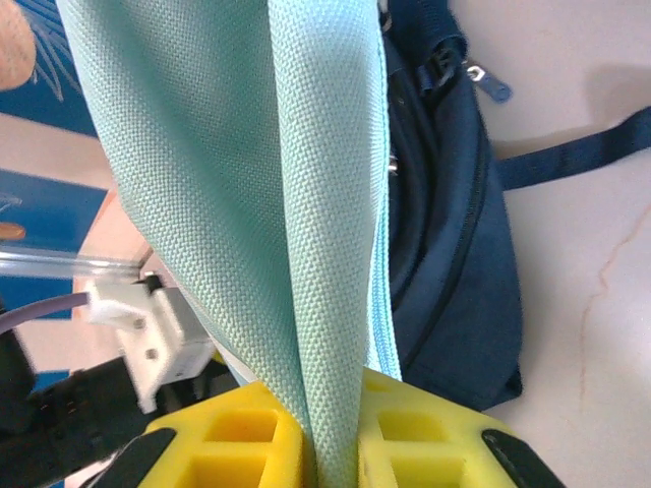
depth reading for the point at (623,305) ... 23.6 centimetres
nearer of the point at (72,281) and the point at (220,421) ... the point at (220,421)
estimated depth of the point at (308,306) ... 6.5 centimetres
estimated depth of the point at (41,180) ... 67.6 centimetres
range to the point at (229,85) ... 8.6 centimetres
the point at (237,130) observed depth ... 8.5 centimetres
